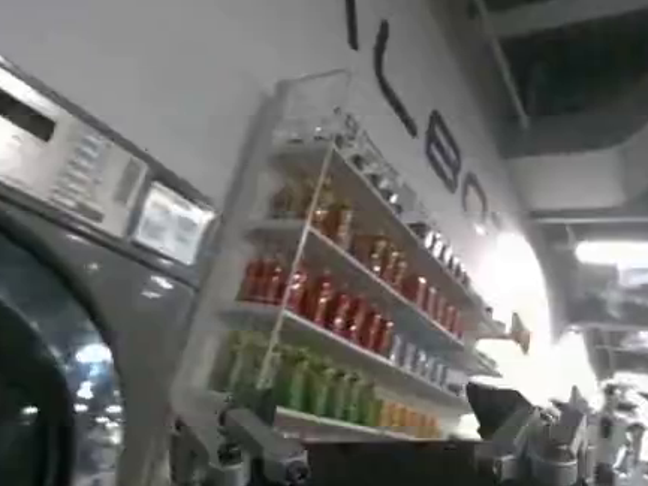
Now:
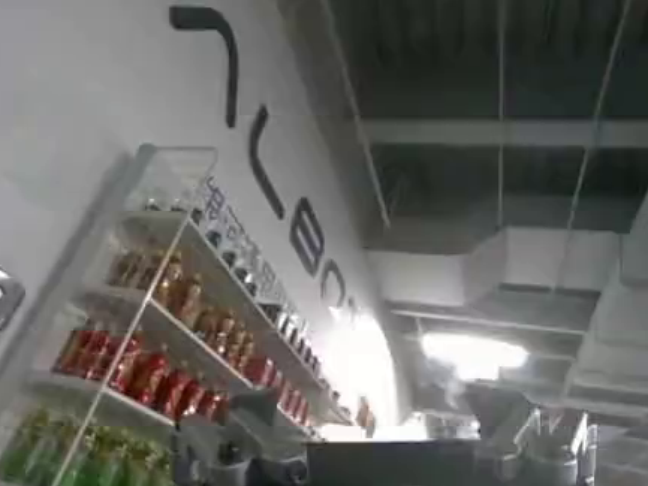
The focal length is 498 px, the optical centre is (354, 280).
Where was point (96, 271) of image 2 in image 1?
[258, 207]
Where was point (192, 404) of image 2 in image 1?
[356, 323]
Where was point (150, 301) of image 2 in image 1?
[310, 229]
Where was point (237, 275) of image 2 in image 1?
[383, 197]
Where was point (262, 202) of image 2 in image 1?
[395, 121]
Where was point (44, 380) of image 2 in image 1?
[232, 308]
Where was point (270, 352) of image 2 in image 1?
[421, 269]
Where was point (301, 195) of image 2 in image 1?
[432, 107]
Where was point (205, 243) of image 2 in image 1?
[350, 167]
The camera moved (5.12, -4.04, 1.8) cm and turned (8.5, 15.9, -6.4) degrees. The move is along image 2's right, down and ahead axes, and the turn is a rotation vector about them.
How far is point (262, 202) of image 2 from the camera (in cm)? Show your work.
Match in image 1: (395, 121)
Lens distortion: small
With the camera's turn undone = (395, 121) rotated by (-8.5, -15.9, 6.4) degrees = (270, 196)
Disparity in x = 270 - 262 = 8 px, too small to triangulate
Depth by eye: about 311.9 cm
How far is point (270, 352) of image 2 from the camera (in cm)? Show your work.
Match in image 1: (421, 269)
Lens distortion: small
With the camera's turn undone = (421, 269) rotated by (-8.5, -15.9, 6.4) degrees = (279, 343)
Disparity in x = 279 - 270 = 9 px, too small to triangulate
Depth by eye: about 289.2 cm
